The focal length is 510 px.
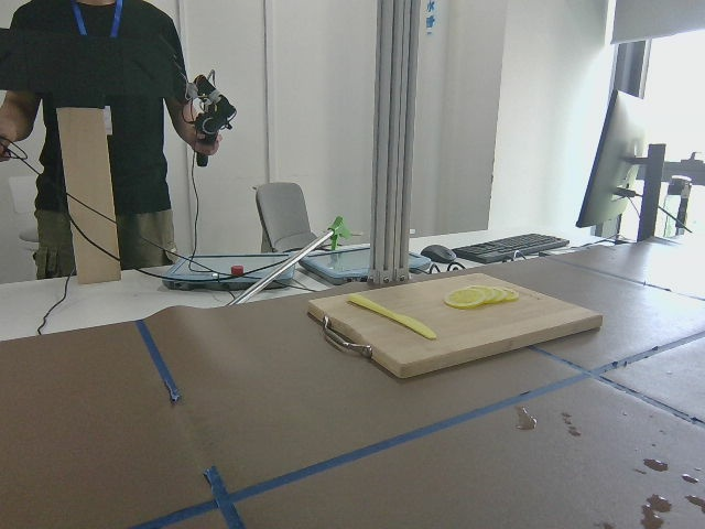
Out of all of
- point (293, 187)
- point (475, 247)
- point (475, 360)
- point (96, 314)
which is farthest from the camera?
point (293, 187)

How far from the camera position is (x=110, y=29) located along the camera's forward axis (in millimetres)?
1507

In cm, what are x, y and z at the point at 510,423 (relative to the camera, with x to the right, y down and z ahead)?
(14.0, 13.9, 45.6)

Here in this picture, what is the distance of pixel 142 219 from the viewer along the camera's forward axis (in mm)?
1570

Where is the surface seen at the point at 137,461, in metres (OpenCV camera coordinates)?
(-0.168, 0.151, 0.399)

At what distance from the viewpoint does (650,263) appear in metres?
1.03

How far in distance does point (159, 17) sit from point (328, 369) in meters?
1.48

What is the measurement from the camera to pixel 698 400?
500 mm

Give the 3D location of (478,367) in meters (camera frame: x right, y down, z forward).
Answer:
(0.138, 0.110, 0.564)

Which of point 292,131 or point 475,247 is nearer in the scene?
point 475,247

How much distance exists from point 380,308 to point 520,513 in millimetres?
356

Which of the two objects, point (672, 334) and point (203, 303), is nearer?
point (672, 334)

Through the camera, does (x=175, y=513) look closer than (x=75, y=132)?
Yes

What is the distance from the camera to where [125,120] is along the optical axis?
1505 millimetres

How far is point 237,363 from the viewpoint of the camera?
1.867 ft

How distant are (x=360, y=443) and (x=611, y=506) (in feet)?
0.62

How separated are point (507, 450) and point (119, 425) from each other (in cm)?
33.1

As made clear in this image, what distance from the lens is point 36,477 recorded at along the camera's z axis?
0.38 meters

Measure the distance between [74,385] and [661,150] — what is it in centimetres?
139.6

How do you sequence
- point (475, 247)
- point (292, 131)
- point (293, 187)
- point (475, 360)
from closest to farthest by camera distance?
1. point (475, 360)
2. point (475, 247)
3. point (293, 187)
4. point (292, 131)

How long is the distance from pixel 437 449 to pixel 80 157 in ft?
3.46

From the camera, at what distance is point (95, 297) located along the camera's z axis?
3.623 feet

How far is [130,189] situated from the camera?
1.54 metres
